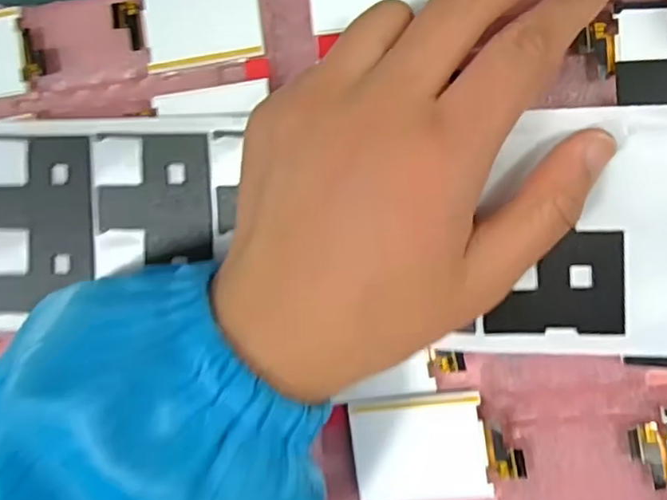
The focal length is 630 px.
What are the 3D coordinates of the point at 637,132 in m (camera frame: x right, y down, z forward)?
(0.099, -0.038, 0.193)

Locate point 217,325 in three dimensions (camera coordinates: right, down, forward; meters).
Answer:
(-0.033, 0.020, 0.196)

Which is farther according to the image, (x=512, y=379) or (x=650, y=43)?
(x=512, y=379)

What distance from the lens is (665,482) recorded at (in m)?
0.21

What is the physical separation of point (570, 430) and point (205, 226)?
0.15 metres

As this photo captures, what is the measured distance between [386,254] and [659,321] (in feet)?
0.32

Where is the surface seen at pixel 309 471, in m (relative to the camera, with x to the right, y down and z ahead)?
(-0.005, 0.063, 0.200)

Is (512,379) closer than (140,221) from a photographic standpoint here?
Yes

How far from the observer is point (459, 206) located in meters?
0.18

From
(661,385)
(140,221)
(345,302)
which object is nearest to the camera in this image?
(345,302)

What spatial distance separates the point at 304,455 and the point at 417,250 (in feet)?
0.22

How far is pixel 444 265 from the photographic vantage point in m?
0.18

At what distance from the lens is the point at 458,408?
0.23 m

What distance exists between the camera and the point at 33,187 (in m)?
0.26

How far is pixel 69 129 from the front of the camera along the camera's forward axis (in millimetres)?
249

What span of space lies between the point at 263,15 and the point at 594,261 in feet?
0.49

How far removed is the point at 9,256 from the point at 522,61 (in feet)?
0.69

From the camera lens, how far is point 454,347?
0.22 meters

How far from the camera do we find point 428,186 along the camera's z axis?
0.17 metres

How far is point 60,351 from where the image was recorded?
19.4 cm

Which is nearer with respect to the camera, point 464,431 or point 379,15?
point 379,15

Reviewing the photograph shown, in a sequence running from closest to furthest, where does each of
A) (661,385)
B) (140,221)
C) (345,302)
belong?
(345,302), (661,385), (140,221)
